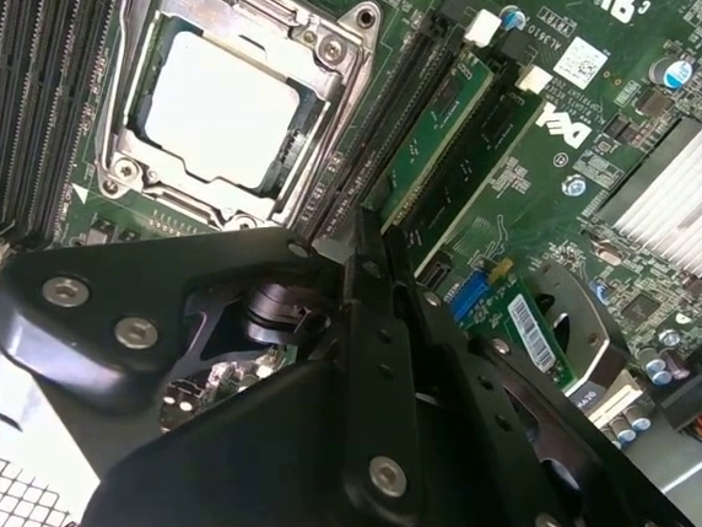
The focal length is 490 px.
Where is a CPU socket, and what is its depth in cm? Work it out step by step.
Pixel: (237, 85)
Opposite edges: (112, 74), (345, 126)
Apparent size = sqrt((345 - 112)^2 + (126 - 74)^2) = 239 px
Actual size ≈ 7.8 cm
Depth = focal length * actual size / apparent size = 490 * 7.8 / 239 = 16.0 cm
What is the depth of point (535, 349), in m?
0.146
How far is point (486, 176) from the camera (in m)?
0.140
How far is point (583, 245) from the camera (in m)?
0.186
